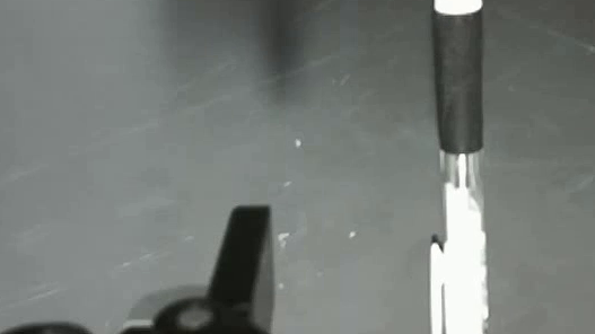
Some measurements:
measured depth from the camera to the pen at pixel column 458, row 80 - 7.7 inches
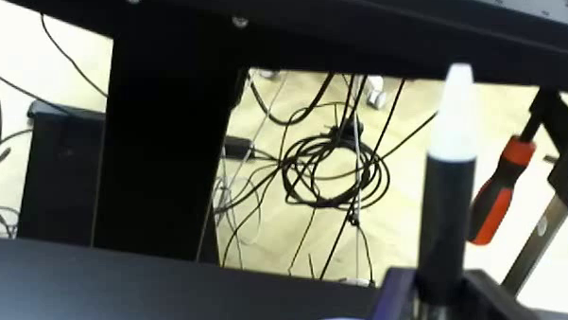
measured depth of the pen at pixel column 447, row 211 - 5.8 inches
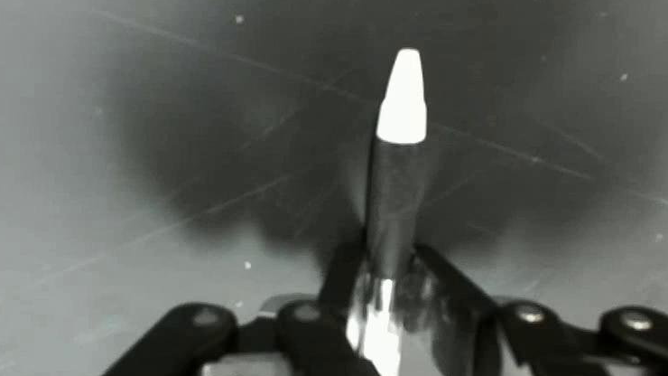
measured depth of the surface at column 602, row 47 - 6.2 inches
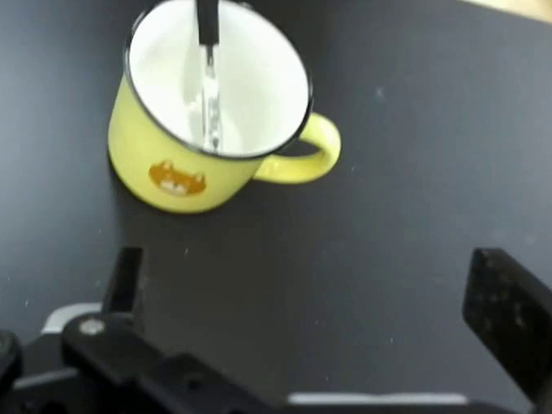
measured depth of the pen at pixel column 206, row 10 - 10.8 inches
